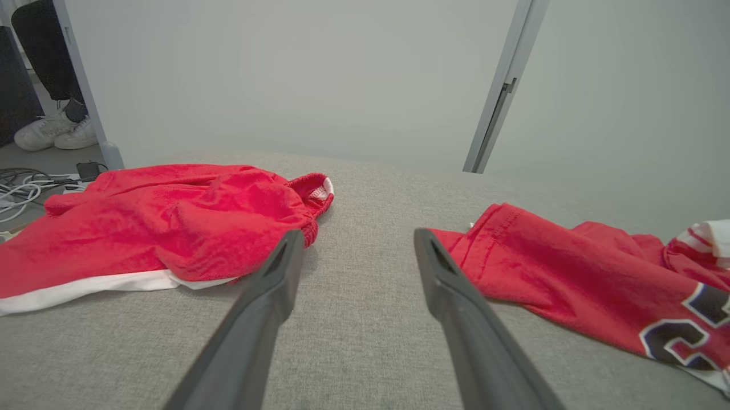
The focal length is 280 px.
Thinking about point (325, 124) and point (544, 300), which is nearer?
point (544, 300)

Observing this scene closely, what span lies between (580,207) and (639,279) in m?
0.203

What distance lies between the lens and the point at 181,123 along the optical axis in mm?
583

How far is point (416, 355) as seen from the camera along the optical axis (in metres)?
0.176

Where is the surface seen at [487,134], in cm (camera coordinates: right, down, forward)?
(27.9, -14.3, 62.6)

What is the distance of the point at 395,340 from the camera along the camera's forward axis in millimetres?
182

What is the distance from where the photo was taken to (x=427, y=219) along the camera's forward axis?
0.940ft

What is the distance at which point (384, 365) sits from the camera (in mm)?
169

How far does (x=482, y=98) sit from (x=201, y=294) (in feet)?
1.932

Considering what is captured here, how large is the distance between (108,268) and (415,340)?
0.223m

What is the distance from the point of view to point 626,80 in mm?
556

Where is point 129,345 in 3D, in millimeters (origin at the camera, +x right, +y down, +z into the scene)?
(-142, 90, 163)

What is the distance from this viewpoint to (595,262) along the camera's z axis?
0.645 feet

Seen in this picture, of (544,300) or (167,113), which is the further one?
(167,113)

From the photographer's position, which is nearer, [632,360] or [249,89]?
[632,360]

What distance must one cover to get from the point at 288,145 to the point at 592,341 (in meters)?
0.579

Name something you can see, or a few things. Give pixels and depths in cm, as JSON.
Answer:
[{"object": "jersey", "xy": [570, 273], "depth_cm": 20.7}]

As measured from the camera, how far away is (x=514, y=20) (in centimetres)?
49.4
